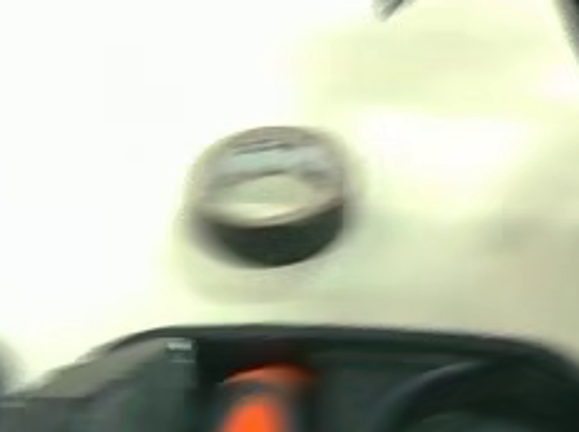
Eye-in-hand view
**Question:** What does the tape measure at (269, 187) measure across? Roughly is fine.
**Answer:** 0.05 meters

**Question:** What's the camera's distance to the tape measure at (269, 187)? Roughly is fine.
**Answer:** 0.31 meters

